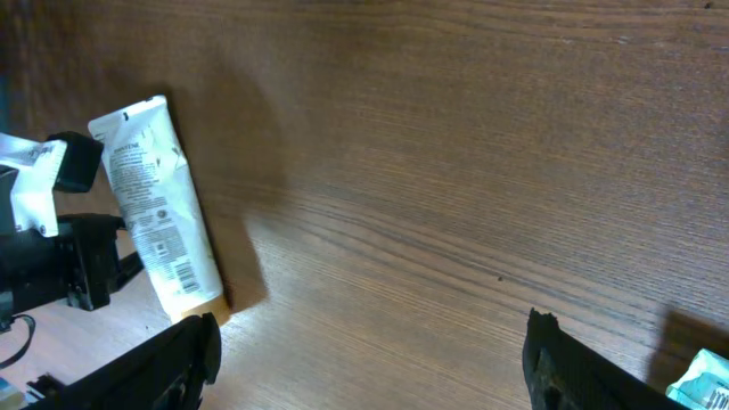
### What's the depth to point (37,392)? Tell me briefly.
Point (37,392) has a depth from the camera of 50.3 cm.

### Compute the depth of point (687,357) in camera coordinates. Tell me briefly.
The range from the camera to point (687,357) is 21.1 cm.

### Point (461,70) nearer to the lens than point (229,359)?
yes

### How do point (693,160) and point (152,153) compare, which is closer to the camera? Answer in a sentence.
Comparing point (693,160) with point (152,153), the nearer to the camera is point (693,160).

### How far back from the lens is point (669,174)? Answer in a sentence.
The distance from the camera to point (669,174) comes out to 20.2 cm.

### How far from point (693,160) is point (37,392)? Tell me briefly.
The straight-line distance between point (37,392) and point (693,160) is 74.9 cm.

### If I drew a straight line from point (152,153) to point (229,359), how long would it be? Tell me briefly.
From point (152,153) to point (229,359) it is 20.9 cm.

